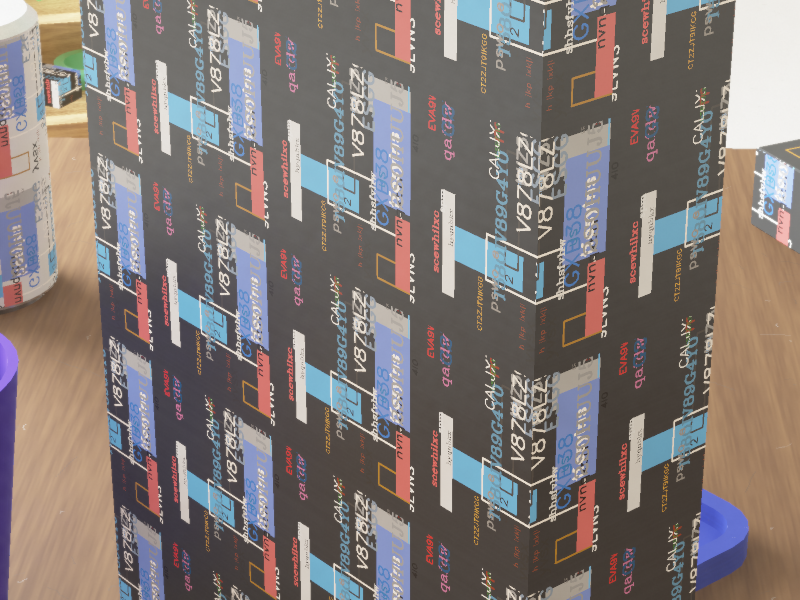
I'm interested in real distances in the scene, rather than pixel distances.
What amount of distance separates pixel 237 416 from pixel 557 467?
0.119 m

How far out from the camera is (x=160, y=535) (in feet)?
2.084

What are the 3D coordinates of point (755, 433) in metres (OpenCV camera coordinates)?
(0.131, 0.049, 0.798)

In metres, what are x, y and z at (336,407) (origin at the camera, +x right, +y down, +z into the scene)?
(-0.016, 0.027, 0.542)

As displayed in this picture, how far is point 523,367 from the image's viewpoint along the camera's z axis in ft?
1.572

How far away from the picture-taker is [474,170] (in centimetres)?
47.3

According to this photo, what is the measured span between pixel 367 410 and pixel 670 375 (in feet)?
0.249

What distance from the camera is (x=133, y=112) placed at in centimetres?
57.9

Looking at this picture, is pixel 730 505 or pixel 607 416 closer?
pixel 607 416

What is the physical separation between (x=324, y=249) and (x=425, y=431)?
0.051 meters

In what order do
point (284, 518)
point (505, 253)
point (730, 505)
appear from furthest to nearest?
point (730, 505), point (284, 518), point (505, 253)

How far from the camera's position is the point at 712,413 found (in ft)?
2.665

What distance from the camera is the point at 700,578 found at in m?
0.703

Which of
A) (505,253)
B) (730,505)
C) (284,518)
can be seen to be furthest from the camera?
(730,505)

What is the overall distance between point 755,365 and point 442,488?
35.6 centimetres

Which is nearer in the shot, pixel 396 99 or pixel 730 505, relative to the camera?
pixel 396 99

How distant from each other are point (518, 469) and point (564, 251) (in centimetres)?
5.4

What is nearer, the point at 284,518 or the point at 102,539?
the point at 284,518

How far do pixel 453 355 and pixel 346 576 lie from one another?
9.0 centimetres

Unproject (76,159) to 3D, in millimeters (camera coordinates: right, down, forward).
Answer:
(-156, -68, 1043)

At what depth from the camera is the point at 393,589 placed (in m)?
0.546

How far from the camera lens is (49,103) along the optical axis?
2.798 m

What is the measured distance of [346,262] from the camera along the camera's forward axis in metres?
0.521
